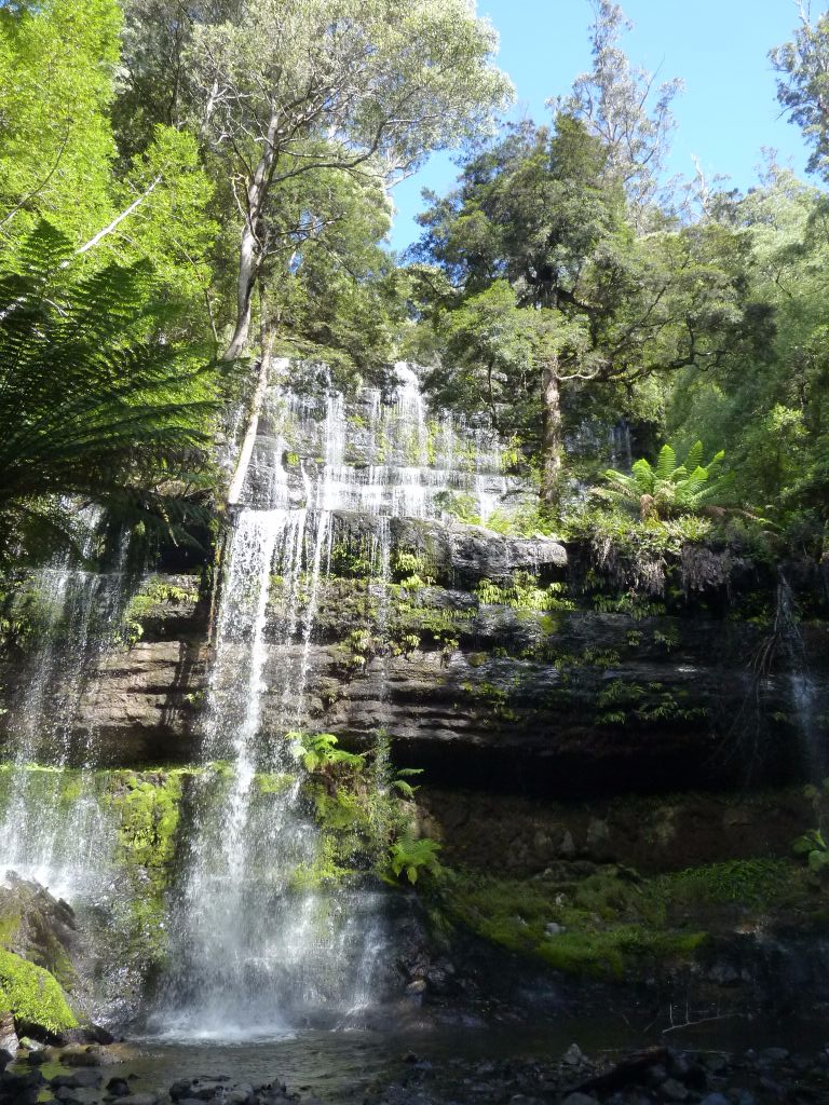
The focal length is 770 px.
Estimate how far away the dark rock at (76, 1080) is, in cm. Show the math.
Endpoints: (49, 1081), (103, 1078)
Actual size ≈ 33.1 cm
Apparent size = √((103 − 49)² + (1081 − 1078)²) = 54 px
Distance from the camera = focal length × actual size / apparent size = 770 × 33.1 / 54 = 472.0 cm
